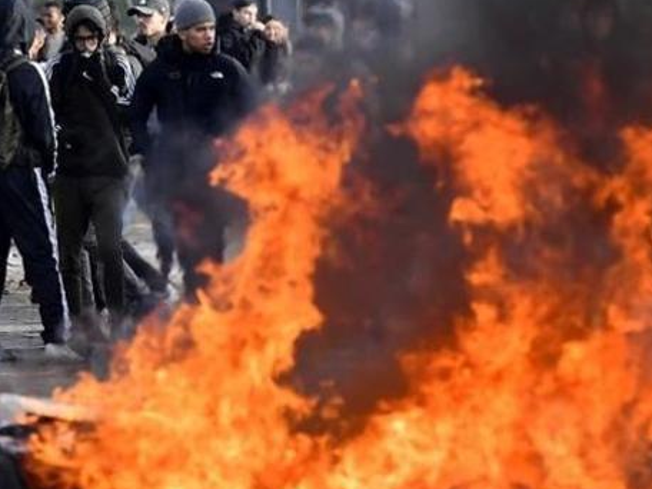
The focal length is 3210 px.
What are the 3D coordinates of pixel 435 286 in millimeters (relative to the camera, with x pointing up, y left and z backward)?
(-113, -294, -8668)

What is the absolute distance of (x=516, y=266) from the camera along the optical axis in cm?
866

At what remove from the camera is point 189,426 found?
8408mm

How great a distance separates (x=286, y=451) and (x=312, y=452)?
7 cm

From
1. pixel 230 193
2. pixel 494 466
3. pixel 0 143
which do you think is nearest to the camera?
pixel 494 466

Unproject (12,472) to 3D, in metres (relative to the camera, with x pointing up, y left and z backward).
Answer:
(-0.58, 0.80, -8.15)

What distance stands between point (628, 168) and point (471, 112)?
1.57 feet

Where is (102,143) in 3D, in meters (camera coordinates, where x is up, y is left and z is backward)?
(0.50, 1.11, -15.98)

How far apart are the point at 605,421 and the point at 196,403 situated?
1087 mm

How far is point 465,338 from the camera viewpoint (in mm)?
8539

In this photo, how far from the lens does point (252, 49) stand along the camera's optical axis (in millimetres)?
20558

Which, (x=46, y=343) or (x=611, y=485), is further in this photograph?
(x=46, y=343)

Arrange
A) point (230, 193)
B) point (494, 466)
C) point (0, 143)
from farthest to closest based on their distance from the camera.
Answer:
point (0, 143) → point (230, 193) → point (494, 466)

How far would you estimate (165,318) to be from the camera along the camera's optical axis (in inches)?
370

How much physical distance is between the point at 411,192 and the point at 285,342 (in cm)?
57

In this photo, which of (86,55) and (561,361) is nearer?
(561,361)

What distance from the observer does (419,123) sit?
355 inches

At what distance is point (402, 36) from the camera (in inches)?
392

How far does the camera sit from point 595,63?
9.34m

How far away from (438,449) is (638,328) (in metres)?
0.78

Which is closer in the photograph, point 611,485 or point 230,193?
point 611,485

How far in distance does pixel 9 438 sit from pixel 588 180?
180cm

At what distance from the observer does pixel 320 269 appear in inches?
351
